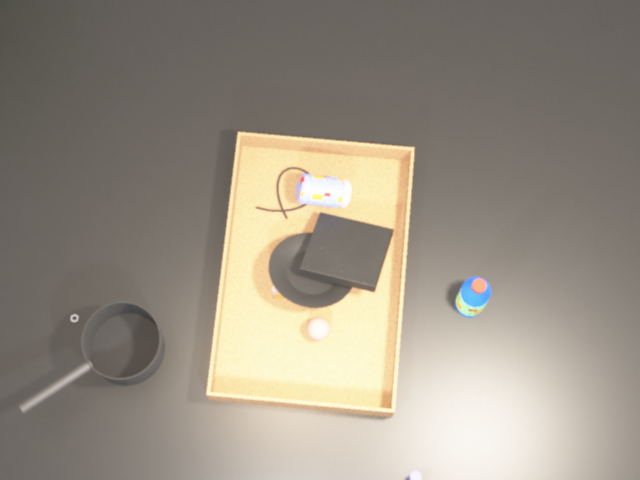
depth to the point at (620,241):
273 cm.
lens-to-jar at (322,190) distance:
268 cm.
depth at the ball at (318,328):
262 cm.
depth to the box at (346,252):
264 cm.
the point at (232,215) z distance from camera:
271 cm.
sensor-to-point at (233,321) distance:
267 cm.
